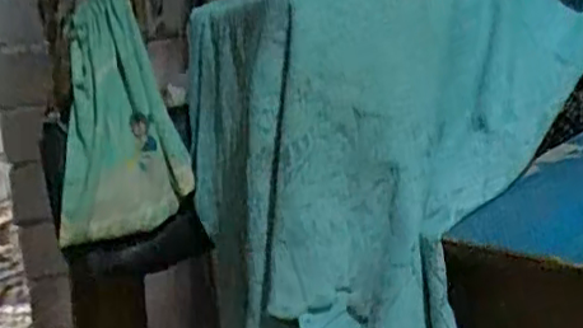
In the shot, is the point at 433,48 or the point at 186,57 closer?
the point at 433,48

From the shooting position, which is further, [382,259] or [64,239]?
[64,239]

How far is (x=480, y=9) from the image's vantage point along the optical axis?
764 millimetres

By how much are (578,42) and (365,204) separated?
319 millimetres

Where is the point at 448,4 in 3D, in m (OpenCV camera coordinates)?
(0.157, -0.159, 0.756)

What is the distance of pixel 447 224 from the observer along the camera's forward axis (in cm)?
61.1

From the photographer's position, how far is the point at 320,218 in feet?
2.231

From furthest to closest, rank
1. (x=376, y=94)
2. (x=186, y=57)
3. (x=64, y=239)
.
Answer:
(x=186, y=57)
(x=64, y=239)
(x=376, y=94)

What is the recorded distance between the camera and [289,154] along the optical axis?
0.697m

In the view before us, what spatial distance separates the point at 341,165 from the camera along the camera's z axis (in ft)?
2.214

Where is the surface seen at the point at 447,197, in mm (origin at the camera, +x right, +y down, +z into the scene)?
(132, 28, 637)

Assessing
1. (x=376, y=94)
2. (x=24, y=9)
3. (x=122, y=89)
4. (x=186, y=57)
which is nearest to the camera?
(x=376, y=94)

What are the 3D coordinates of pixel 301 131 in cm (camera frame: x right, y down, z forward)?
(0.8, -2.8, 66.4)

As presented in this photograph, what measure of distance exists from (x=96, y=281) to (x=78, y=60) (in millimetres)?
282

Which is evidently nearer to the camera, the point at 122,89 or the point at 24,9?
the point at 122,89

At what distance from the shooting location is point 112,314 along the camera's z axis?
1.030 m

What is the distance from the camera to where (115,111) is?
973mm

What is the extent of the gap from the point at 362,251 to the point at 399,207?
4.9cm

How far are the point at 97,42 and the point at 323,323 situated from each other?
500 millimetres

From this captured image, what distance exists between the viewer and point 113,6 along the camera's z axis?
0.989m

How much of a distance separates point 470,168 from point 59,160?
52.9 cm

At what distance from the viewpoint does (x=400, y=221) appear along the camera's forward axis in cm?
65.1

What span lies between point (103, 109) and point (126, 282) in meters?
0.221
